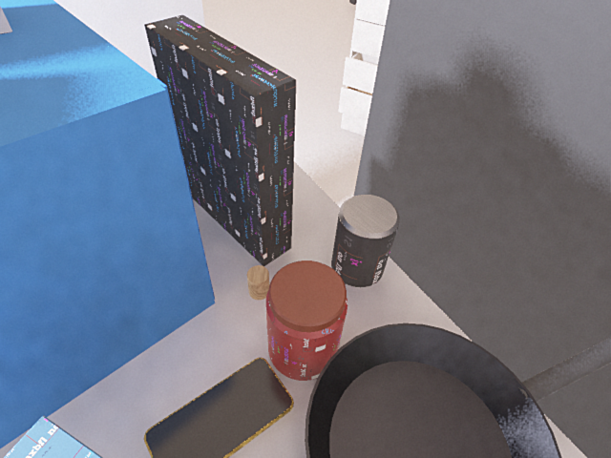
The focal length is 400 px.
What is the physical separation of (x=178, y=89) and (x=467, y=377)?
0.48m

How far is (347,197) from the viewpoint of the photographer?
1.75 meters

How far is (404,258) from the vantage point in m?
1.02

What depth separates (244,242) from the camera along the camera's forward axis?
0.56 metres

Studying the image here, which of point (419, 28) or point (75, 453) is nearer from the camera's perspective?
point (75, 453)

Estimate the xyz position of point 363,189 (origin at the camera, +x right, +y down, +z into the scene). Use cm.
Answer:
(15.4, -10.6, 105.6)

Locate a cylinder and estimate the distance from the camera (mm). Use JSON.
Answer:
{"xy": [258, 281], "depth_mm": 492}

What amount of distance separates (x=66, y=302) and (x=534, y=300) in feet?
2.42

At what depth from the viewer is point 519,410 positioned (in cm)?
40.9

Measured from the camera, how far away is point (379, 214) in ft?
1.57

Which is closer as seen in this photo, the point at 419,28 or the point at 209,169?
the point at 209,169

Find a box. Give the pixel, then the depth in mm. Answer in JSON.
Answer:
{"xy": [231, 132], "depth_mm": 429}

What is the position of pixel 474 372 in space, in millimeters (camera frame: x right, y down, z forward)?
(189, 161, 444)

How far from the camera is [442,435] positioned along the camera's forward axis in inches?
16.28

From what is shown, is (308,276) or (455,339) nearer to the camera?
(308,276)

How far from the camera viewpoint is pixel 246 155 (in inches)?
16.89

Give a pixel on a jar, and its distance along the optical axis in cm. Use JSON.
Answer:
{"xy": [305, 318], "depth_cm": 36.2}

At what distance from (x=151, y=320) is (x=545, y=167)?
60.2 centimetres

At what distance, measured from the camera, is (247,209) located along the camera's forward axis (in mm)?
498

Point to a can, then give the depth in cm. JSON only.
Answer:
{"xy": [364, 239], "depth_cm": 46.2}

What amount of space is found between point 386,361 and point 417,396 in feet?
0.16
